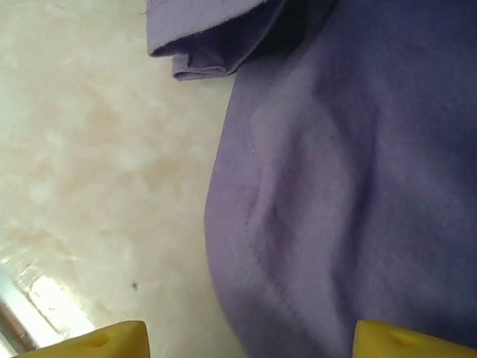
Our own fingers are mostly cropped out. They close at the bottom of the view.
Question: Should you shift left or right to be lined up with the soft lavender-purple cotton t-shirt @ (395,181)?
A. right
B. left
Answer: A. right

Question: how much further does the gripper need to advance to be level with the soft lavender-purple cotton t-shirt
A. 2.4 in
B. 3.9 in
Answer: A. 2.4 in

